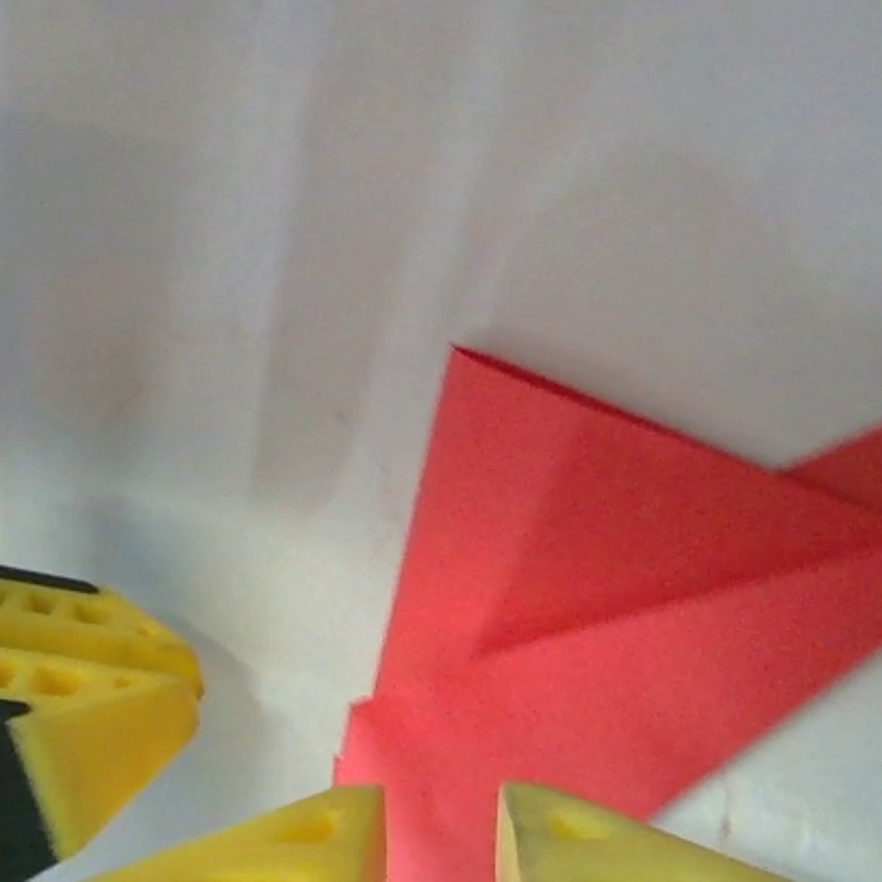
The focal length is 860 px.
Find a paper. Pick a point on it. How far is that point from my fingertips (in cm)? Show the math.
Where the fingertips would meet: at (442, 826), depth ≈ 9.4 cm
Paper: at (624, 596), depth ≈ 13.4 cm
Forward = object depth - fingertip depth = 13.4 - 9.4 = 4.0 cm
Right of the fingertips ≈ 2.9 cm
Down from the fingertips ≈ -2.2 cm
Total distance = √(forward² + right² + down²) = √(4.0² + 2.9² + (-2.2)²) = 5.4 cm
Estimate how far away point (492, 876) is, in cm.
16.4
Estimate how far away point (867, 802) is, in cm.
11.1
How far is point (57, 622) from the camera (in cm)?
19.9
